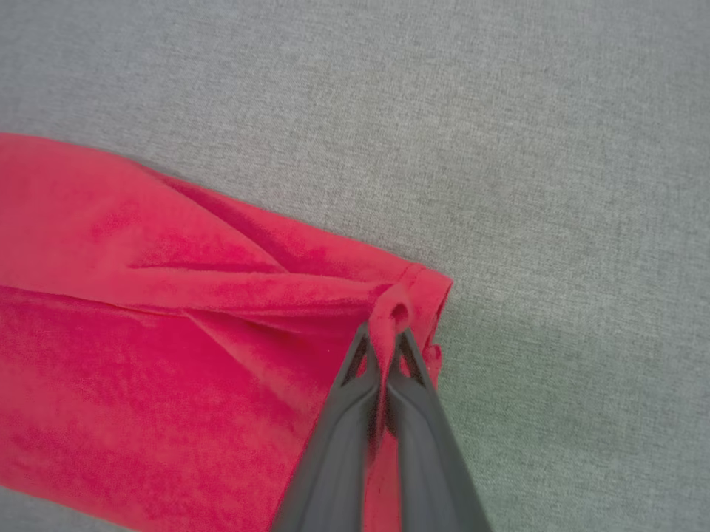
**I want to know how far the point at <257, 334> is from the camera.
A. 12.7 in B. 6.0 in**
B

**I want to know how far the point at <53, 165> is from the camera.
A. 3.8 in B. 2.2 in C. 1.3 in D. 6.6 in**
D

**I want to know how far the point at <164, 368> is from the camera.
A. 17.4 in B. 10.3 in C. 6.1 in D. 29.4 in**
C

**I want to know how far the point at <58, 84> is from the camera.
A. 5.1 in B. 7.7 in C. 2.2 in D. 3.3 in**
B

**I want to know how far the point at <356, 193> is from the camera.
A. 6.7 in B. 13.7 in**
A

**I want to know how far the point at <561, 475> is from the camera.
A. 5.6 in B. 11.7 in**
A

